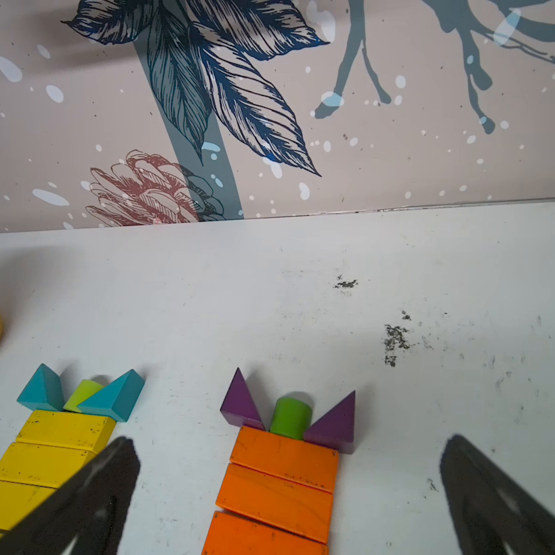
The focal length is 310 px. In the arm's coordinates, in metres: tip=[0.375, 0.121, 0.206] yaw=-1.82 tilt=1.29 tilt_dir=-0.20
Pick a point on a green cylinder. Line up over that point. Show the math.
Green cylinder: at (290, 416)
Going straight down, the gripper lands: below the picture
Offset right in the picture ≈ -0.028 m
Offset up in the picture ≈ 0.089 m
Picture right, in the arm's axes = (cos(yaw), sin(yaw)) = (cos(-1.82), sin(-1.82)) = (-0.247, -0.969)
Picture up, in the arm's axes = (-sin(yaw), cos(yaw)) = (0.969, -0.247)
Move = offset right · picture right + offset up · picture up = -0.028 · (-0.247, -0.969) + 0.089 · (0.969, -0.247) = (0.093, 0.005) m
Target = tip + move = (0.375, 0.121) + (0.093, 0.005) = (0.468, 0.126) m
Distance to move = √(0.093² + 0.005²) = 0.093 m
Lined up to begin with (within 0.02 m)? 0.093 ≥ 0.02, so no
